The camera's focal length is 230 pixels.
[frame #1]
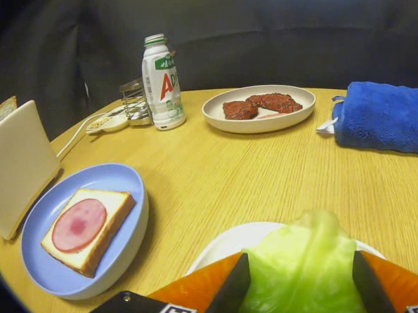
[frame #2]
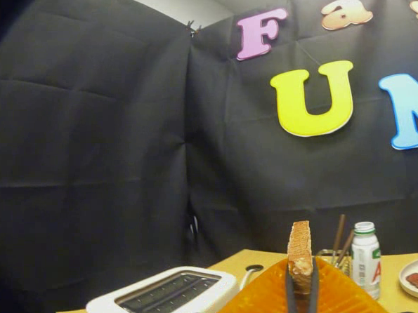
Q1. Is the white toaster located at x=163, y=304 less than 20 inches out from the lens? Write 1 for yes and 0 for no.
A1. 1

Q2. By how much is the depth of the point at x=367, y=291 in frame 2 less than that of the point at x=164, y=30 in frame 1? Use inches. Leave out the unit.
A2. 15.8

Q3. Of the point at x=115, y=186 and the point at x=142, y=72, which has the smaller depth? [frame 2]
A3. point at x=115, y=186

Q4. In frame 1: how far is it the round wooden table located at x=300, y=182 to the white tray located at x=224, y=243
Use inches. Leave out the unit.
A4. 4.6

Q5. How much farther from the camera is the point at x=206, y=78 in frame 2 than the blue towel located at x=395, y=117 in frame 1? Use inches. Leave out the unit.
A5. 35.5

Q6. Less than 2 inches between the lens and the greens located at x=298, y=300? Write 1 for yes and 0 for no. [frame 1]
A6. 0

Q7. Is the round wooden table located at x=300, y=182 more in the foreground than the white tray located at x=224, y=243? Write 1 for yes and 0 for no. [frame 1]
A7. 0

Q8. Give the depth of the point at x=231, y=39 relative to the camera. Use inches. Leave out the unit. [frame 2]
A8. 43.9

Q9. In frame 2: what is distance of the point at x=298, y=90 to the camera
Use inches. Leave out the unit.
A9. 31.7

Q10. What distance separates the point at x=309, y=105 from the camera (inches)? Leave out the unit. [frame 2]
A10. 30.2

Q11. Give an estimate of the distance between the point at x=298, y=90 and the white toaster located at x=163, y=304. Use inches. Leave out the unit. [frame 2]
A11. 33.9

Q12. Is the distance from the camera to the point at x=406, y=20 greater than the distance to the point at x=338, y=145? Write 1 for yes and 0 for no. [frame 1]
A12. 1

